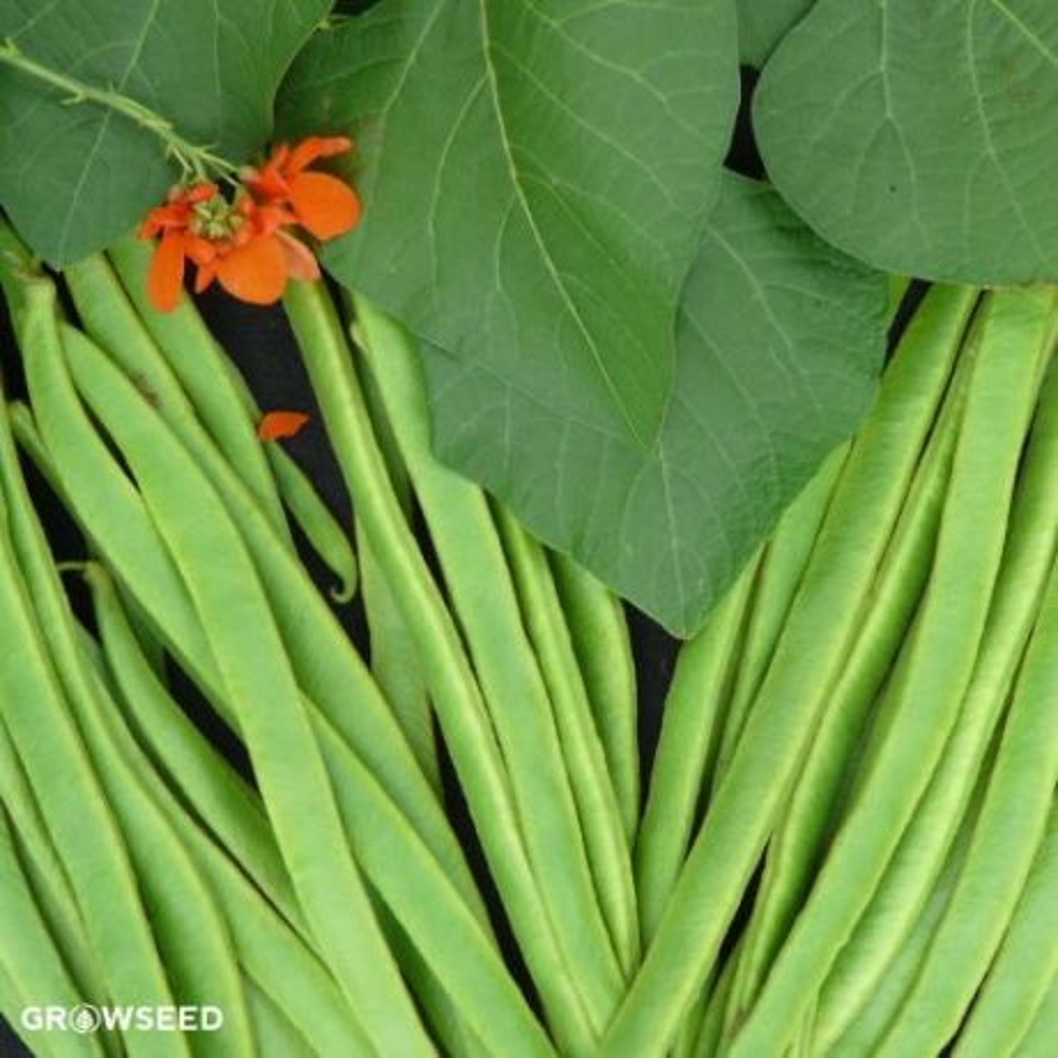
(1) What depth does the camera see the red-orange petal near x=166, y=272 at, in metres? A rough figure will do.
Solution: Depth: 0.72m.
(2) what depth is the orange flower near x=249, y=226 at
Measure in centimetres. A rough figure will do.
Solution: About 71cm.
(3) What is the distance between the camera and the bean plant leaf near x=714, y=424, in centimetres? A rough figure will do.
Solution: It's about 75cm away.
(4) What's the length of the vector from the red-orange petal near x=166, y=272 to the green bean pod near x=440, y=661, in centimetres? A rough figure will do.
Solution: That's roughly 12cm.
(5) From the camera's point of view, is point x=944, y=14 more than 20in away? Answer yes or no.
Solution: Yes.
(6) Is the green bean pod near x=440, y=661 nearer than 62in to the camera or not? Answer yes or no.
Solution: Yes.
